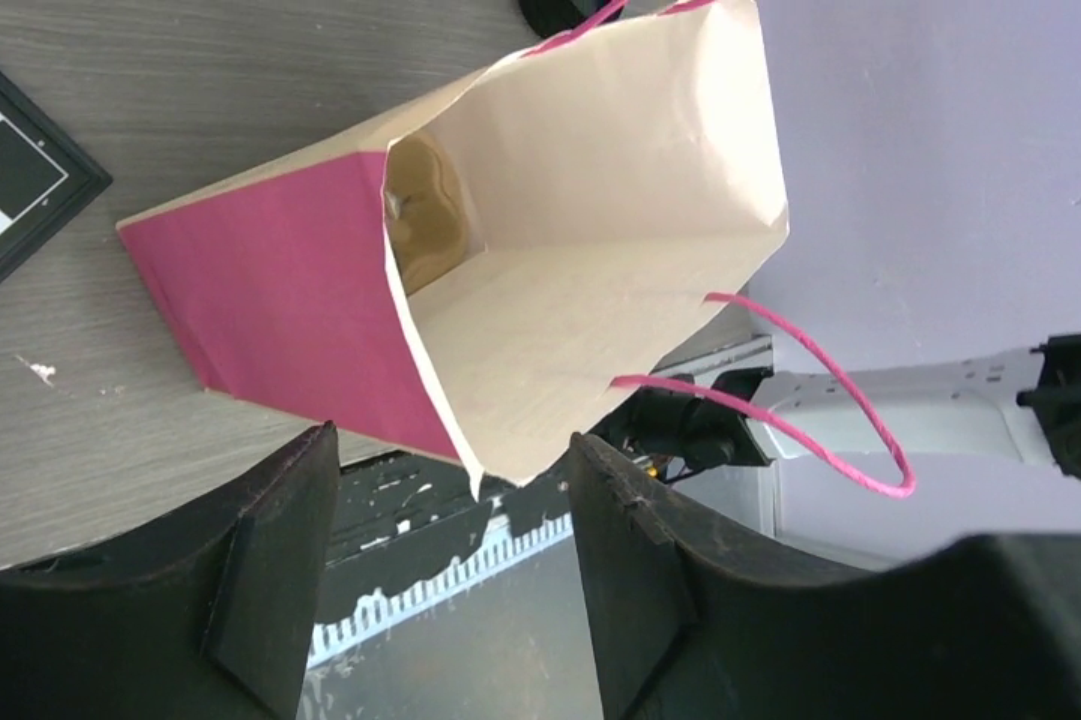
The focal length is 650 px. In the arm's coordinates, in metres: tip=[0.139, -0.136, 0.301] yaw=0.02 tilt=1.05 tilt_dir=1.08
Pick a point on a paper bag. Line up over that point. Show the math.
Paper bag: at (592, 191)
Spot straight below the gripper: (129, 390)
Offset right in the picture ≈ 0.207 m
Offset up in the picture ≈ 0.116 m
Picture right, in the arm's axes = (cos(yaw), sin(yaw)) = (cos(0.02), sin(0.02)) = (1.000, 0.020)
Picture up, in the arm's axes = (-sin(yaw), cos(yaw)) = (-0.020, 1.000)
Move = offset right * picture right + offset up * picture up = 0.207 * (1.000, 0.020) + 0.116 * (-0.020, 1.000) = (0.205, 0.120) m
New position = tip + move = (0.139, -0.136) + (0.205, 0.120) = (0.344, -0.016) m
Distance to move = sqrt(0.205^2 + 0.120^2) = 0.238 m
Already lined up (within 0.02 m)? 0.238 >= 0.02, so no
